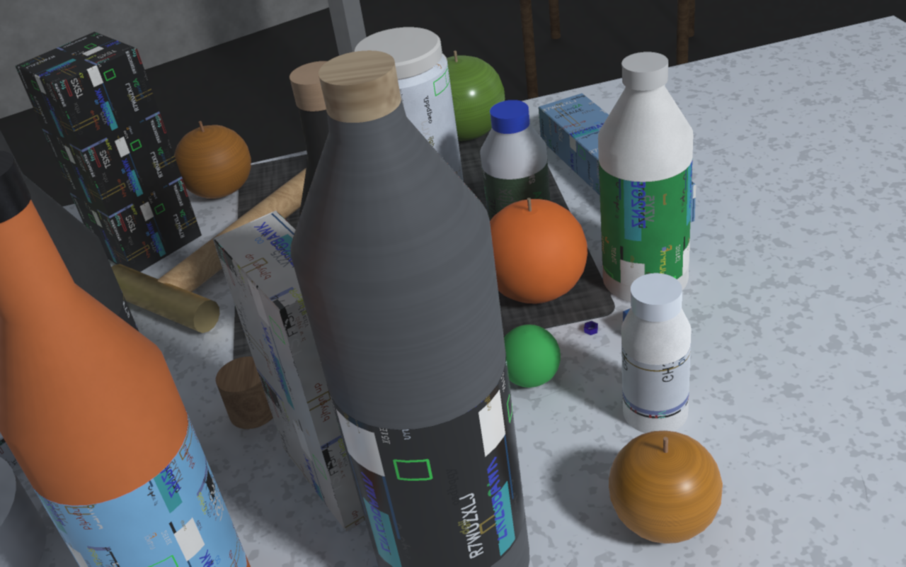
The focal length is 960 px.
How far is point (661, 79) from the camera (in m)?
0.628
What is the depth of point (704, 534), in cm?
55.3
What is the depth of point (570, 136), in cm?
85.8
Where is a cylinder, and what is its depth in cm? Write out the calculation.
Pixel: (243, 393)
Edges: (231, 361), (253, 427)
Apparent span = √((253 - 231)² + (427 - 361)²) = 70 px
Real span ≈ 4.8 cm
Distance from the camera = focal length · real span / apparent span = 960 · 4.8 / 70 = 65.8 cm
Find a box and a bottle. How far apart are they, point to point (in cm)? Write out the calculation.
Box: at (112, 147), depth ≈ 77.4 cm
Bottle: at (409, 332), depth ≈ 39.8 cm
Offset in the image plane ≈ 28.7 cm
Depth offset = 77.4 - 39.8 = 37.6 cm
Straight-line distance = √(offset in the image plane² + depth offset²) = √(28.7² + 37.6²) = 47.3 cm
